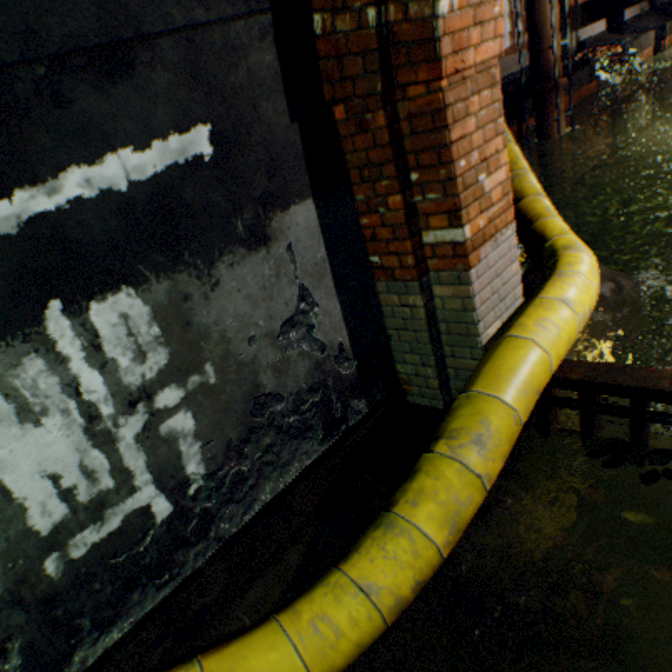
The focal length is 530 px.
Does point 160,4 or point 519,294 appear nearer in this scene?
point 160,4

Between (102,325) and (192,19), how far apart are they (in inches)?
57.4

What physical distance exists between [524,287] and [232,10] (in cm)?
406

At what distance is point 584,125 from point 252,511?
27802 mm

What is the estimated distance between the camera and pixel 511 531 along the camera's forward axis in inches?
131

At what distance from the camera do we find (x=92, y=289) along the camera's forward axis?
93.6 inches

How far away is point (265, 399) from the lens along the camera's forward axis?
10.6 feet

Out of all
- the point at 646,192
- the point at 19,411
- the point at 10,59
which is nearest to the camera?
the point at 10,59

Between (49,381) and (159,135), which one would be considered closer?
(49,381)

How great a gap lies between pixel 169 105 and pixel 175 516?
2.07 m

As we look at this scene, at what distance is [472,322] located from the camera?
12.0 ft

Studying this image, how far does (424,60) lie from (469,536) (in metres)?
2.76

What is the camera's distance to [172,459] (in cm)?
276

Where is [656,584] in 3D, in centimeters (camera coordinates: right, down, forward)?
(176, 139, 294)

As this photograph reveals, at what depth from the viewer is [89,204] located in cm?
234

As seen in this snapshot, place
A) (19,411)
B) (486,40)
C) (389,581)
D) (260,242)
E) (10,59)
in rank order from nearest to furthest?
(10,59) < (19,411) < (389,581) < (260,242) < (486,40)

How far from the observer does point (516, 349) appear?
3464mm

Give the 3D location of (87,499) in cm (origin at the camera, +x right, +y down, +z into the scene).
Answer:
(-120, 80, 242)

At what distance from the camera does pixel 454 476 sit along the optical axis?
297cm

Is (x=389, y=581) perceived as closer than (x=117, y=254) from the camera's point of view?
No

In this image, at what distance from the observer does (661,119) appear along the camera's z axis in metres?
33.4

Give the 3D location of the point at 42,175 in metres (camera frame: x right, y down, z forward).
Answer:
(-1.20, -0.64, 2.17)

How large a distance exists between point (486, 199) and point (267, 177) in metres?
1.41
